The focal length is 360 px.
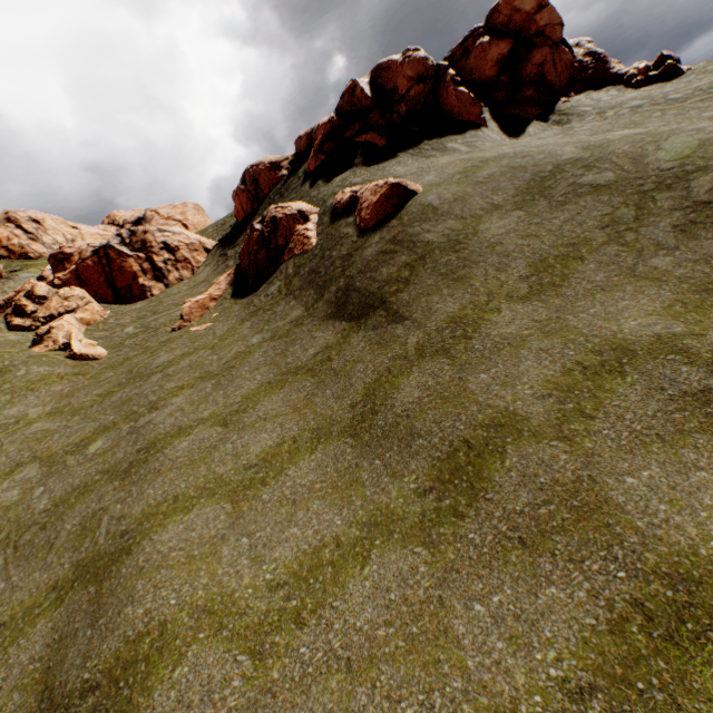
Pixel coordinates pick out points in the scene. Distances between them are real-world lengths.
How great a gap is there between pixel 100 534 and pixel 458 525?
835 centimetres

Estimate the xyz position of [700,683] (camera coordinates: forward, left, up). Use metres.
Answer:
(3.78, -3.65, -3.47)

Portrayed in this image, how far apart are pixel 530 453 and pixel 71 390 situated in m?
19.2

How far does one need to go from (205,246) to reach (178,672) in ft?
106

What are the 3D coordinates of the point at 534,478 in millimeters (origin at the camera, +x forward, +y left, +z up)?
(5938, -2959, -2032)

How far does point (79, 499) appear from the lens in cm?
1006

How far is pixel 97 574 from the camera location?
752 centimetres

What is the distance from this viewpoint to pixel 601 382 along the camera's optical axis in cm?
700

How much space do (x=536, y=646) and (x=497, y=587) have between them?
2.46 feet

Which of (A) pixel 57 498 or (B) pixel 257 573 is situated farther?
(A) pixel 57 498

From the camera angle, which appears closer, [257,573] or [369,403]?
[257,573]

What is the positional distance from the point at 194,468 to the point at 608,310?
10937 millimetres

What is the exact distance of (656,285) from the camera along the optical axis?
860 cm

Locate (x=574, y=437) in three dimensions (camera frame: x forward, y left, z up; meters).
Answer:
(6.29, -3.84, -1.43)

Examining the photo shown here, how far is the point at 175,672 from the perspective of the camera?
16.9ft

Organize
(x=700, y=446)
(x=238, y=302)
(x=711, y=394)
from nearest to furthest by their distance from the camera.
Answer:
(x=700, y=446) < (x=711, y=394) < (x=238, y=302)

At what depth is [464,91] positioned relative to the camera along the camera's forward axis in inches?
841

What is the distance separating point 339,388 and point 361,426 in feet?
5.91

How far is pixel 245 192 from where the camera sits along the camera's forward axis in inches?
1208

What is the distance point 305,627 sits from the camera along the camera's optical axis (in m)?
5.38

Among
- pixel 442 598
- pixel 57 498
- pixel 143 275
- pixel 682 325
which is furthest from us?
pixel 143 275

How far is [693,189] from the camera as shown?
33.2 ft

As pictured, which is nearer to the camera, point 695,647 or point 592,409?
point 695,647
